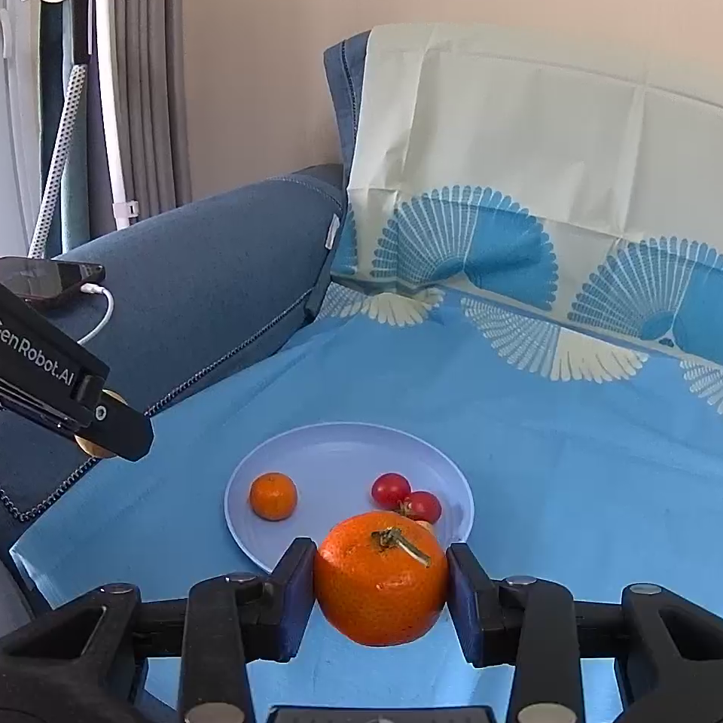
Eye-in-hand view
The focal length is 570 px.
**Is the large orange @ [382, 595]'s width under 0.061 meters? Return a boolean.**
True

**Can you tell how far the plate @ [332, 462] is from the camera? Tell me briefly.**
Estimated at 0.493 meters.

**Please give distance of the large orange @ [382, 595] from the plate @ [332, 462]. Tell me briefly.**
My estimate is 0.381 meters.

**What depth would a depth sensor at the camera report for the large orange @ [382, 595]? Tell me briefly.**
Roughly 0.115 meters from the viewpoint.

